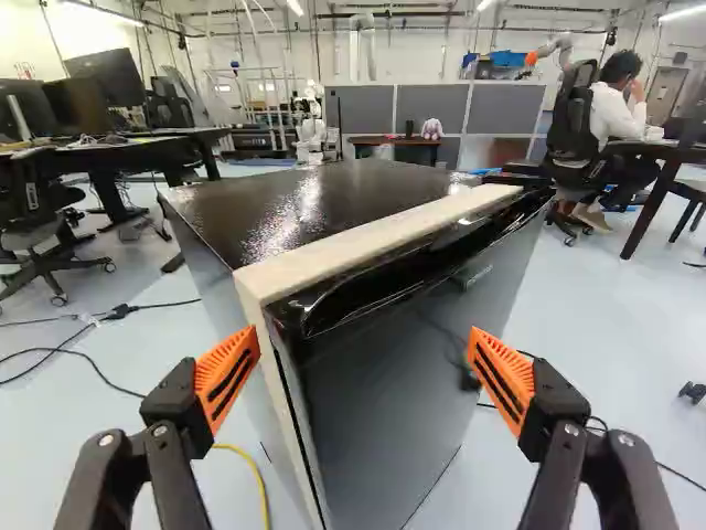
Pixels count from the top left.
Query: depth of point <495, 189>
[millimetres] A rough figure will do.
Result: About 399mm
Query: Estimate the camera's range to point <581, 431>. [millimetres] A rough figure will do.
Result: About 104mm
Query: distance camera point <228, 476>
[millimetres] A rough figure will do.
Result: About 757mm
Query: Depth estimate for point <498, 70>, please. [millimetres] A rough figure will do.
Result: About 3146mm
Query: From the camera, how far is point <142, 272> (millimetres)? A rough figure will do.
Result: About 1766mm
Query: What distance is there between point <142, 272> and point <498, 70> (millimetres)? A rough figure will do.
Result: About 4203mm
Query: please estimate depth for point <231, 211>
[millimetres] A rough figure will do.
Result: About 313mm
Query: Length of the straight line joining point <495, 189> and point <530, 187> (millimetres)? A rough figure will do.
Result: About 58mm
